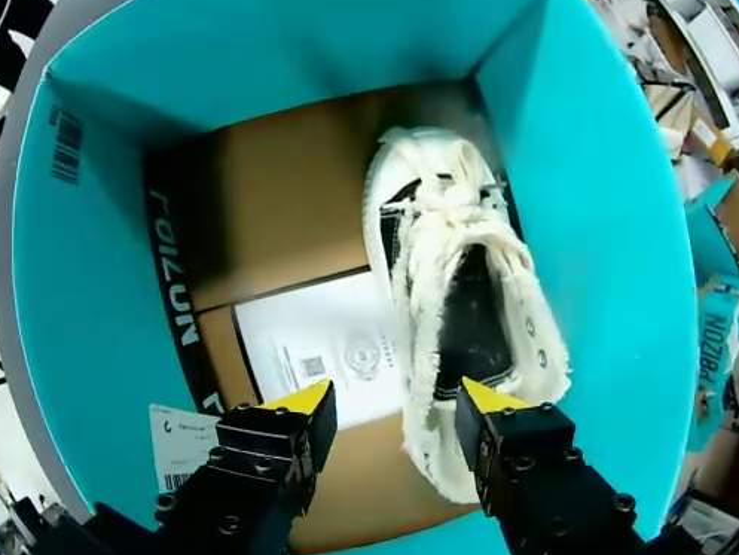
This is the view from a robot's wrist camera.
(1) Report the depth value at the printed paper sheet at (323, 350). Measure in cm. Tell me briefly.
Solution: 22.3 cm, roughly.
(2) For this image, determine the depth of the teal cardboard shoebox at (293, 21). Measure in cm. Answer in a sentence.
Solution: Its depth is about 12.5 cm.
(3) Which is the closer of the two, the spot at (240, 368) or the spot at (594, 148)? Tell me briefly.
Solution: the spot at (594, 148)
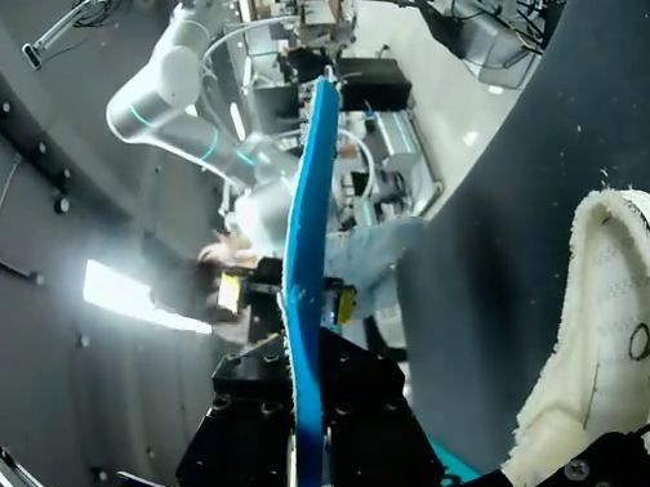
(4) Report the depth value at the blue underside at (306, 266). Measure in cm. Tell me briefly.
Solution: 8.1 cm, roughly.
(5) For this image, determine the depth of the spot at (201, 182). Measure in cm. Answer in a sentence.
Solution: Its depth is about 447.5 cm.
(6) Which is the closer of the two, the spot at (439, 384) or the spot at (188, 436)? Tell me briefly.
Solution: the spot at (439, 384)
